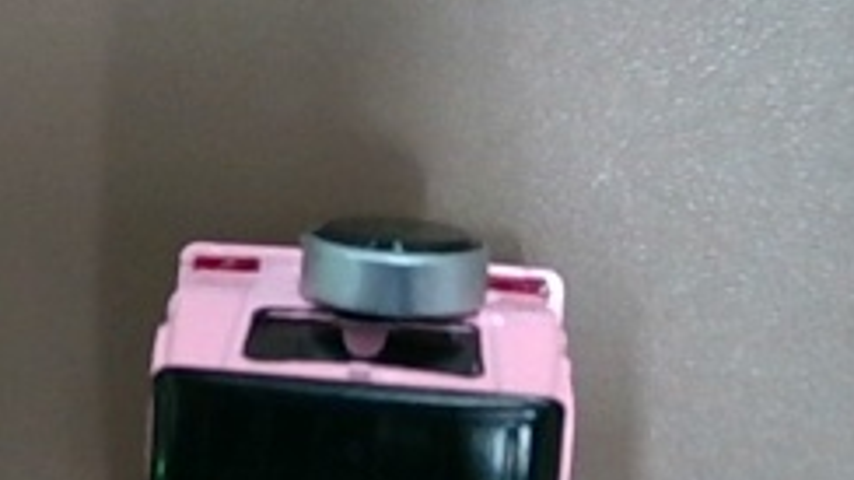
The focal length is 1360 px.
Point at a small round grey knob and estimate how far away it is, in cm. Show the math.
Location: (390, 268)
Edge pixels: (302, 269), (484, 269)
Size in pixels = 484 - 302 = 182 px
Real size: about 2.1 cm
Depth = focal length * real size / size in pixels = 1360 * 2.1 / 182 = 15.7 cm
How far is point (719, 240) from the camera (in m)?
0.177
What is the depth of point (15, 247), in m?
0.186
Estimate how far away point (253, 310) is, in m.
0.155
